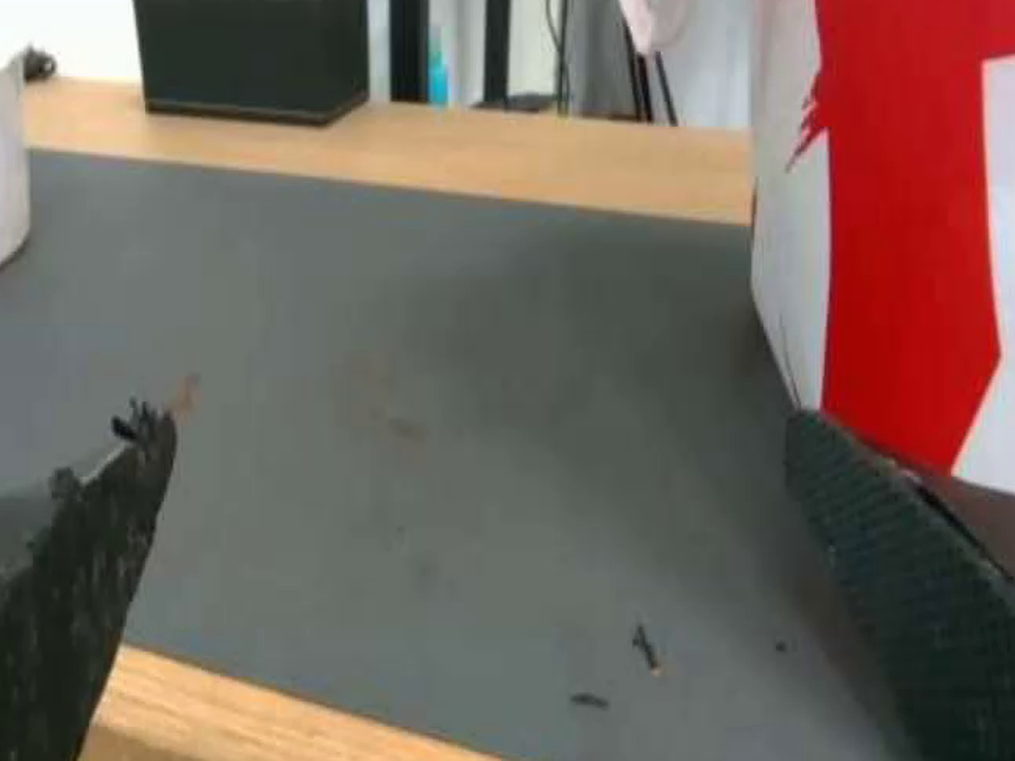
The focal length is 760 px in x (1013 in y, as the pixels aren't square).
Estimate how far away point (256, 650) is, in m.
0.240
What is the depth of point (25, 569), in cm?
8.4
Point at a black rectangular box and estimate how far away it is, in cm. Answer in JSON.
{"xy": [236, 42], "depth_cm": 71.8}
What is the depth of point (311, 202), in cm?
55.3
